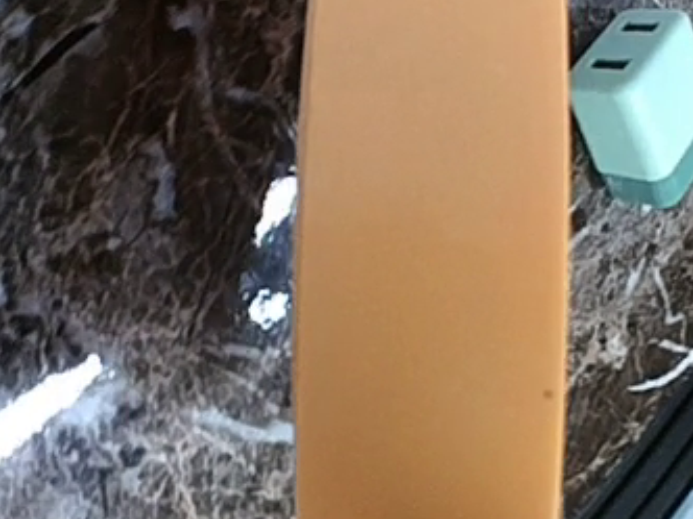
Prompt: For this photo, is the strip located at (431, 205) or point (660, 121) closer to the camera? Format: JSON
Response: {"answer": "strip located at (431, 205)"}

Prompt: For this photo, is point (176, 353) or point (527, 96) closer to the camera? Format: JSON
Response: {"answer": "point (527, 96)"}

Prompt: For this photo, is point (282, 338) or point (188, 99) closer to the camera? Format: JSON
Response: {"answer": "point (188, 99)"}

